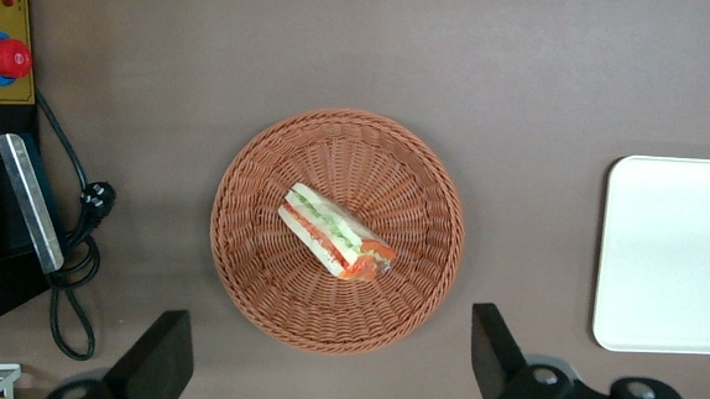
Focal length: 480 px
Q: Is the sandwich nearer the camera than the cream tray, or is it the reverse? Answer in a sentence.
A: That would be the sandwich.
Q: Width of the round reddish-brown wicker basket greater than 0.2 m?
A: yes
